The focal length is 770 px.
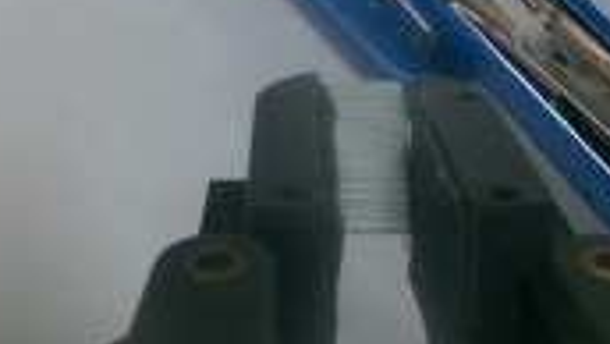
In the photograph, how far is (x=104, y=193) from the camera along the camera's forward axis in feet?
0.604

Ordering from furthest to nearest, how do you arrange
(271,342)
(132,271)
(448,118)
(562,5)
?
(132,271) > (562,5) > (448,118) > (271,342)

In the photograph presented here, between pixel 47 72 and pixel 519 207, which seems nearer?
pixel 519 207

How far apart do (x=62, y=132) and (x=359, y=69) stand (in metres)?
0.075

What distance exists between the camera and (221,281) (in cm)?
6.8

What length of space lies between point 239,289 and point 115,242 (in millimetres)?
119

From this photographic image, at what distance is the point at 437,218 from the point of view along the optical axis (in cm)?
8.4

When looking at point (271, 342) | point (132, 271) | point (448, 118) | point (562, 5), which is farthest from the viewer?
point (132, 271)

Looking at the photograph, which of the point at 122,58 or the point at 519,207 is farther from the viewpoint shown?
the point at 122,58

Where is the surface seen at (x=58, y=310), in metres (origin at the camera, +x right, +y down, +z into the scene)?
(-0.055, 0.031, 0.176)

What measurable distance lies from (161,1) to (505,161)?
0.139 metres

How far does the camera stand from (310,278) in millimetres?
77

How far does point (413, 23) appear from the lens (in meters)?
0.171

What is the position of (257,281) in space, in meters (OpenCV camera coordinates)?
(-0.004, 0.009, 0.068)

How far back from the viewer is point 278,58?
0.191 m

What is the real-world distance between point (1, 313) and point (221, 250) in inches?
4.89

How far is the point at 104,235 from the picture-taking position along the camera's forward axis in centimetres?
18.1

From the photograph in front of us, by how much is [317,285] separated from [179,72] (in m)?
0.125

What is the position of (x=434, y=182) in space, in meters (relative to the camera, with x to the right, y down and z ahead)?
(0.014, 0.001, 0.086)

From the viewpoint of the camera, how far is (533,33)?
152mm

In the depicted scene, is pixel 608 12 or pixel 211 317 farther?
pixel 608 12

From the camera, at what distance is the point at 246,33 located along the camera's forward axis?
195 millimetres
